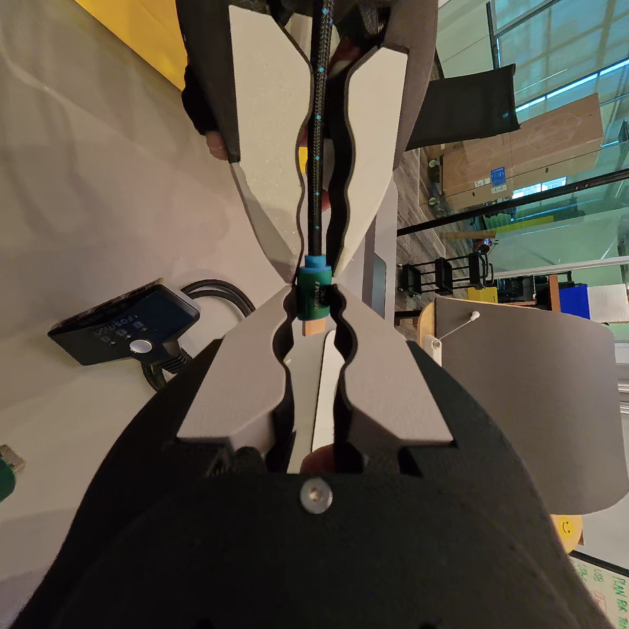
Am I right that pixel (88, 281) is closer to the camera than pixel (588, 152), or not? Answer in JSON.
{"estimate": true}

How far away from the viewer does pixel (138, 448) sit (m)? Answer in JSON.
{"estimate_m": 0.061}

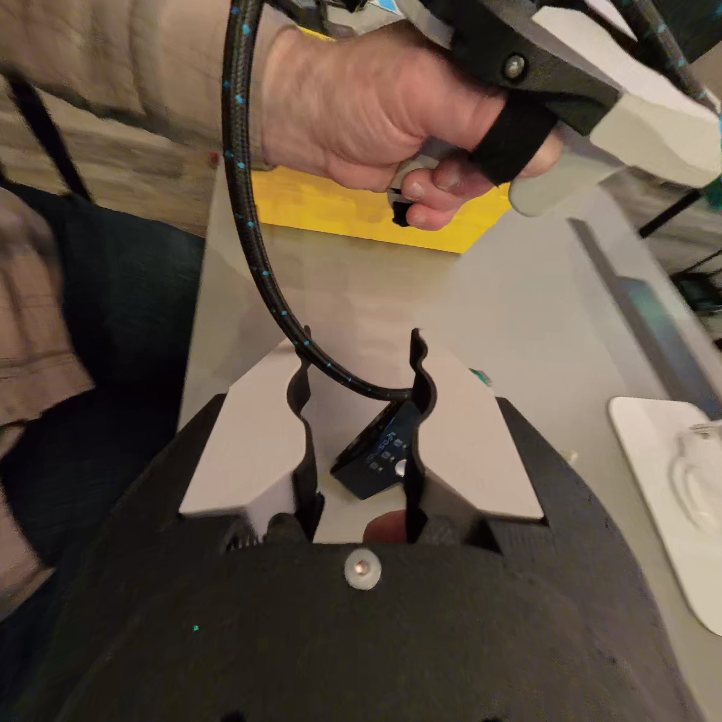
Am I right that pixel (639, 44) is closer to the camera than pixel (219, 634), or not? Answer in JSON.
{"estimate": false}

How far away from the viewer does the small black switch box at (377, 455) sit (m)? Answer in JSON.
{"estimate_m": 0.208}

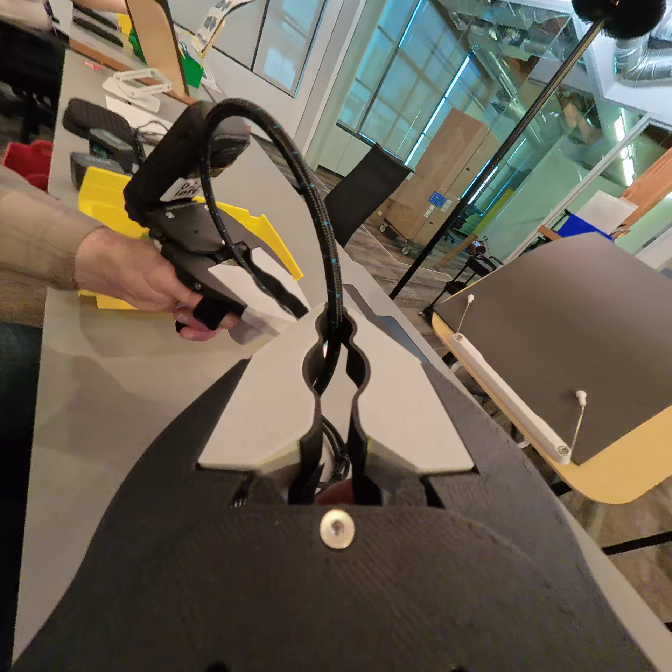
Am I right that pixel (369, 83) is closer to the camera than pixel (241, 69), or not? Answer in JSON.
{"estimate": false}

How far away from the viewer does pixel (258, 78) sit (m)? Answer in JSON.
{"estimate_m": 4.063}

